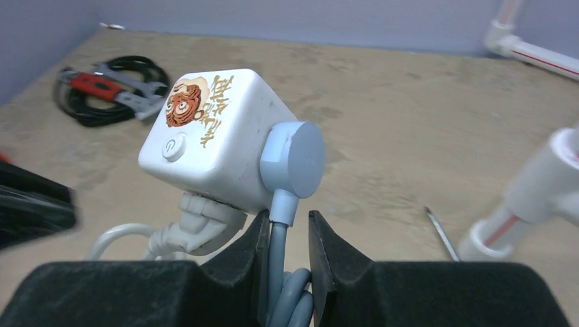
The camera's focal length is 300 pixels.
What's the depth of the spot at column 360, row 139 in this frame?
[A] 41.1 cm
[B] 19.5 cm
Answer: A
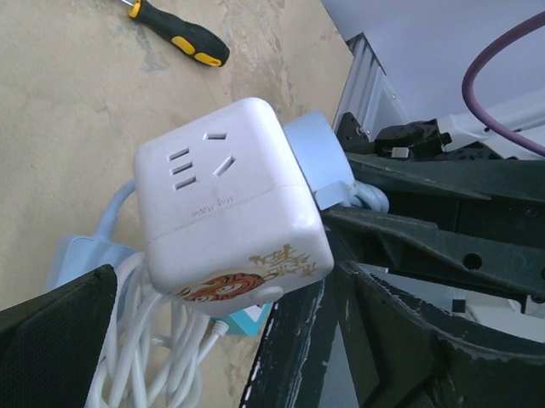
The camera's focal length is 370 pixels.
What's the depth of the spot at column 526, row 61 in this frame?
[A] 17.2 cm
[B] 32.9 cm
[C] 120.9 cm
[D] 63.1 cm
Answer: D
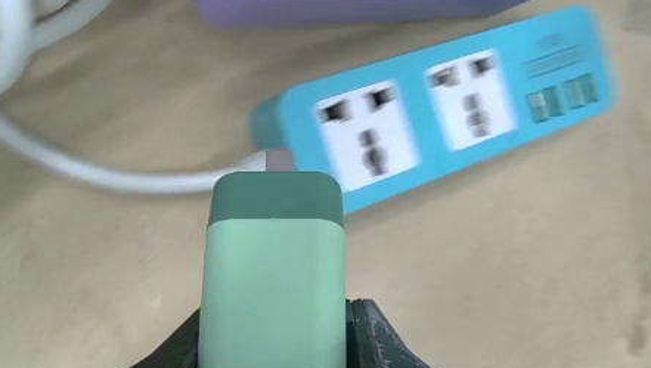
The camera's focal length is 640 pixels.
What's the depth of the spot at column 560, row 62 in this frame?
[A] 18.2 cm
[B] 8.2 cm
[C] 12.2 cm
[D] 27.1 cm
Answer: D
